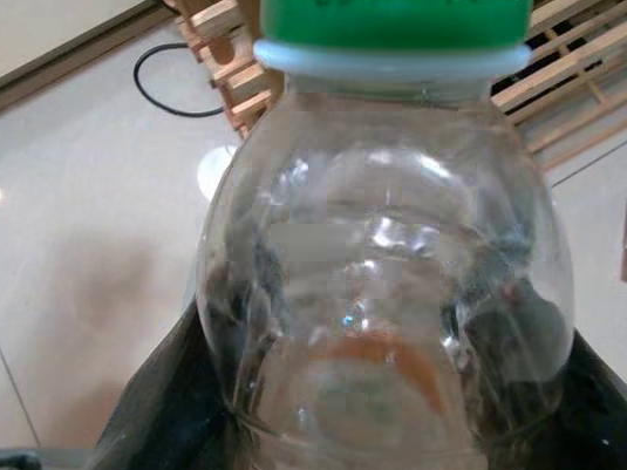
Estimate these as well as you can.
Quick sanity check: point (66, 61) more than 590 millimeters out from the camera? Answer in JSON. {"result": true}
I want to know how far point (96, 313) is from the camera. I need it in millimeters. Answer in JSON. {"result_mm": 701}
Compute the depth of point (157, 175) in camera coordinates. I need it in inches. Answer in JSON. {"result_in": 29.1}
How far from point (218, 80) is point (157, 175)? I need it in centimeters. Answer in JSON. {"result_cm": 34.6}
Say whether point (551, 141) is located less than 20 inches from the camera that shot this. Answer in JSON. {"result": false}
